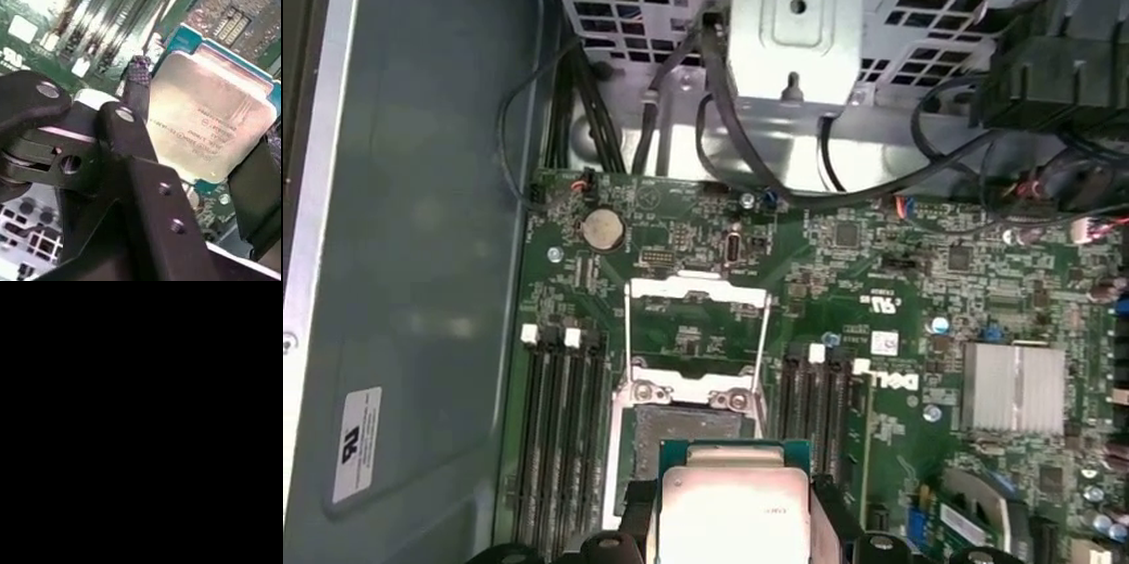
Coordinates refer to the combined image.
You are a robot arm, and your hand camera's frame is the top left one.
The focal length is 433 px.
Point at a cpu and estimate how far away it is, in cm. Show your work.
Location: (221, 105)
Edge pixels: (151, 79), (254, 143)
Span in the image = sqrt((254 - 151)^2 + (143 - 79)^2) = 121 px
True span: about 4.2 cm
Distance from the camera = focal length * true span / span in the image = 433 * 4.2 / 121 = 15.0 cm
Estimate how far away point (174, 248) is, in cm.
7.2
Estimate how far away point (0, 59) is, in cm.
25.4
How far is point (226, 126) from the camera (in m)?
0.14
